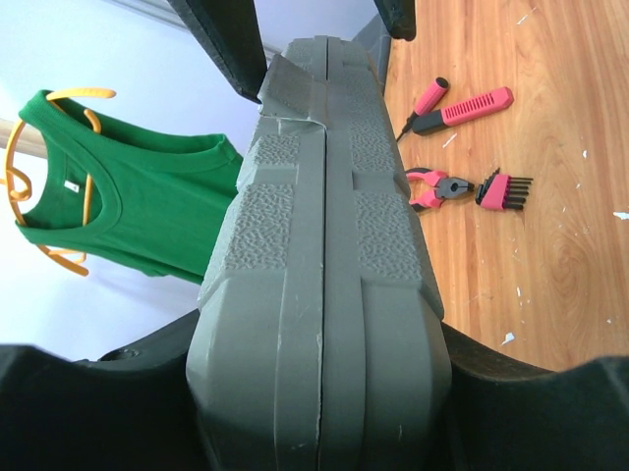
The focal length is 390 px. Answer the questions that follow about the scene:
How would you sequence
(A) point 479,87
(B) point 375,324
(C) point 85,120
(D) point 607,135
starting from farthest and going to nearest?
(A) point 479,87 → (C) point 85,120 → (D) point 607,135 → (B) point 375,324

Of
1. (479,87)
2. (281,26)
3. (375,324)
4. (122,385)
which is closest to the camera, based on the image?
(122,385)

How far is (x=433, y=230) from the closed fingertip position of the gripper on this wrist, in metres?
0.35

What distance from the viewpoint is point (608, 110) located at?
294 millimetres

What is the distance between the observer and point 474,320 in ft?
1.23

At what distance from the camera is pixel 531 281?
0.33 m

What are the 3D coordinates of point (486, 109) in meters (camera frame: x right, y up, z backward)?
(0.179, 0.140, -0.409)

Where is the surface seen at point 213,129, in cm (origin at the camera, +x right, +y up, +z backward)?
(-23.1, 23.9, -82.9)

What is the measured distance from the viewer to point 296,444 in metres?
0.06

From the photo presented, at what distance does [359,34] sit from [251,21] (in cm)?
77.0

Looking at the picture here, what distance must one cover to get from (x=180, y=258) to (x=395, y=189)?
541mm

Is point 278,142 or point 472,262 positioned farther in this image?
point 472,262

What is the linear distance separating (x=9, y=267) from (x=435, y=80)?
70.8 cm

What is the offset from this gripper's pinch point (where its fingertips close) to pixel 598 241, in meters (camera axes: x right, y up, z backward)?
(0.206, 0.016, -0.132)

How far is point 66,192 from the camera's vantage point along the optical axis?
19.46 inches

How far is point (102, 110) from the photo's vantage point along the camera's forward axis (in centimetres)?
74.5

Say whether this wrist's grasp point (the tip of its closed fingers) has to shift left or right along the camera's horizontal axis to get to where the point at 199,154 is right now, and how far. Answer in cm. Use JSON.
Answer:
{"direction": "left", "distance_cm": 14.1}

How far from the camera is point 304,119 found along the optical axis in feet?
0.35

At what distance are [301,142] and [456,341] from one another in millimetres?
62

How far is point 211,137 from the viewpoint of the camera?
46.2 centimetres

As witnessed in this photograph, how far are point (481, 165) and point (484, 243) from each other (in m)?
0.09

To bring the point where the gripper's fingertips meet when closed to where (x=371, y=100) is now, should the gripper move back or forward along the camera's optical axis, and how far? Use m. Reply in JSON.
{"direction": "back", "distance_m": 0.023}

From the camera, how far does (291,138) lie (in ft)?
0.34

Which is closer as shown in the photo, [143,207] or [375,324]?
[375,324]

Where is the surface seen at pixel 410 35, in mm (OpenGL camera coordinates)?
(24, 53, -100)

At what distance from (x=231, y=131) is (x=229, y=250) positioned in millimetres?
828

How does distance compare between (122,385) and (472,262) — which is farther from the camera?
(472,262)
